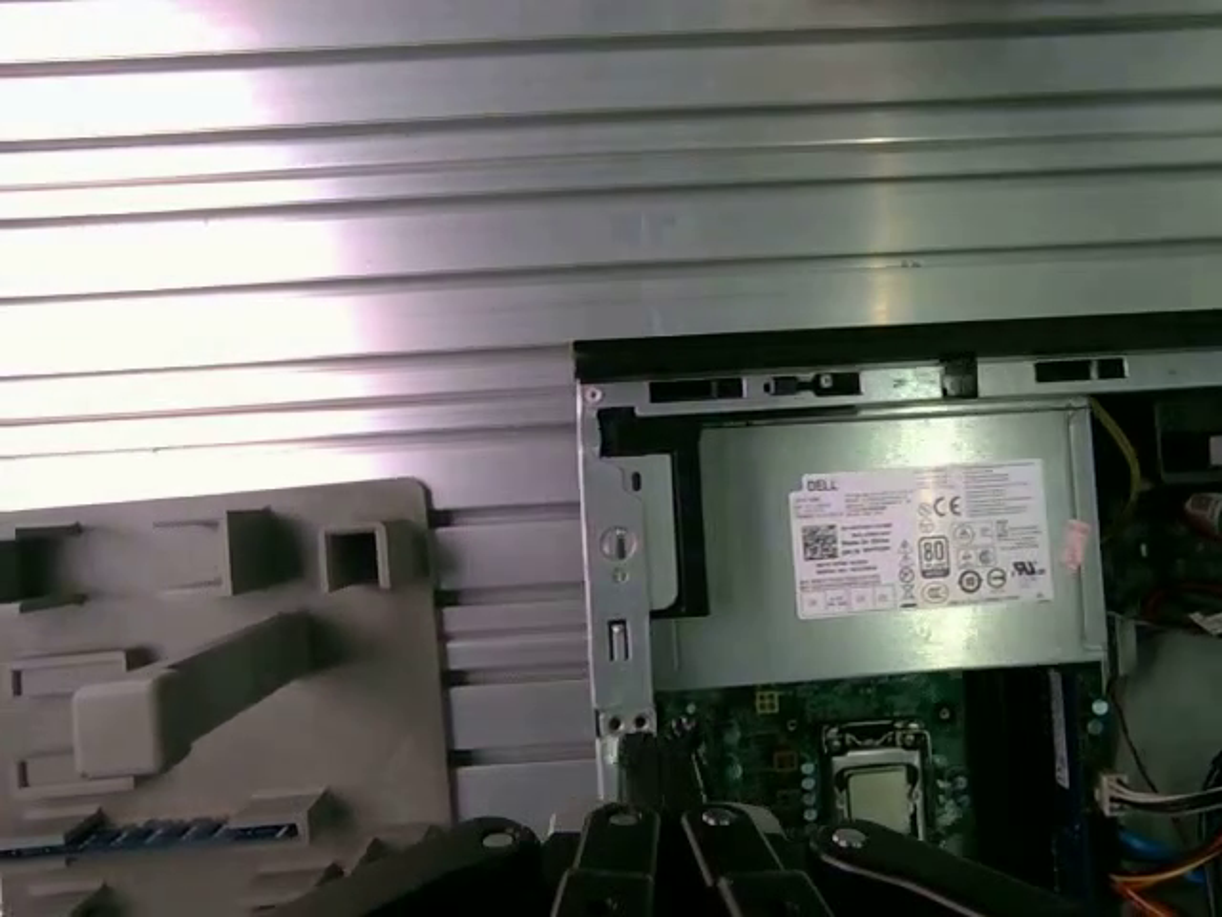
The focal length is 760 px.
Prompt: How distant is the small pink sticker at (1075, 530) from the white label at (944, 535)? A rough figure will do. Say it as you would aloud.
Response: forty millimetres

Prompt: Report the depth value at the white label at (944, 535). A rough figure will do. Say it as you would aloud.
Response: two hundred twenty-four millimetres

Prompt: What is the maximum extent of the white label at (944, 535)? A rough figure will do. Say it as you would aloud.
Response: seventy-eight millimetres

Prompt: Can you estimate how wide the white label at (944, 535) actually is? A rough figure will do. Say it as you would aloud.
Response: forty-one millimetres

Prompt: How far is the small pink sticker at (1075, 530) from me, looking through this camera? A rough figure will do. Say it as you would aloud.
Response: two hundred twenty-five millimetres

